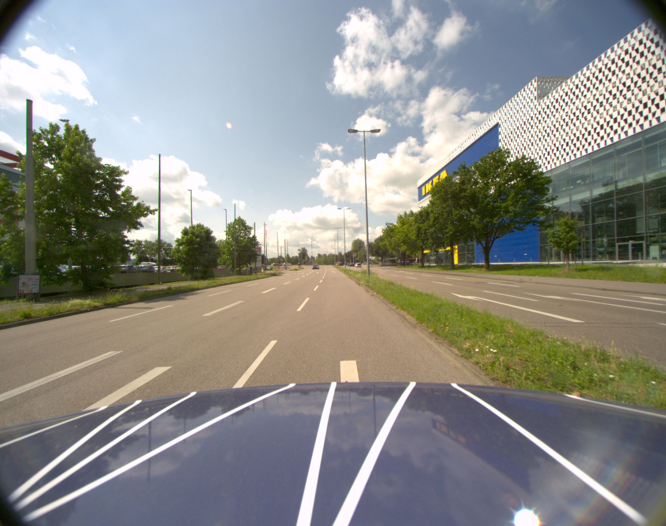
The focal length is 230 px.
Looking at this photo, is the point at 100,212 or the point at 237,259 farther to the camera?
the point at 237,259

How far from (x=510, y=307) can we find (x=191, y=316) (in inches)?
430

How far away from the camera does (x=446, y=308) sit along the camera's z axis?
6.67 meters

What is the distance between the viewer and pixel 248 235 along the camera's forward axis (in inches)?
1625

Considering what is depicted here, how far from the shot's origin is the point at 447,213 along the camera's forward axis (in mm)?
31038

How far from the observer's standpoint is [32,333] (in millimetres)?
6817

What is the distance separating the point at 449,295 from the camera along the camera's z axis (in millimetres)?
10504

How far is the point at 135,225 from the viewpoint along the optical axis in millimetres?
15107

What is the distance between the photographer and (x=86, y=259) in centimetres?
1299

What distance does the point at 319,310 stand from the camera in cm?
834

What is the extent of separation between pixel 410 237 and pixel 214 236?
36.0 m

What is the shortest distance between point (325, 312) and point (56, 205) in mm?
17289

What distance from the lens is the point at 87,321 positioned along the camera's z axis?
26.8 feet

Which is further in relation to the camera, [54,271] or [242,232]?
[242,232]

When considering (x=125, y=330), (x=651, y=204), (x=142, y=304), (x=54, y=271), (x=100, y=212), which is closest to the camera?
(x=125, y=330)

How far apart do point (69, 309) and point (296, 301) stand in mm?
8777

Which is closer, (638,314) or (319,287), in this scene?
(638,314)

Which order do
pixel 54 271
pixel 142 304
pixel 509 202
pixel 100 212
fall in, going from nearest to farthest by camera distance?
pixel 142 304, pixel 54 271, pixel 100 212, pixel 509 202

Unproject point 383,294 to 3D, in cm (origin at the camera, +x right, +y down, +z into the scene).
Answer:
(202, 120, 955)

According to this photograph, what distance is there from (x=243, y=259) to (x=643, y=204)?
65.1 metres

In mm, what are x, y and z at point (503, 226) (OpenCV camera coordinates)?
(19501, -4531, 26921)

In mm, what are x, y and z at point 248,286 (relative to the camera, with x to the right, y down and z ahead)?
(-7164, 1742, 19595)

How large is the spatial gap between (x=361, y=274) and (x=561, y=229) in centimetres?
1835
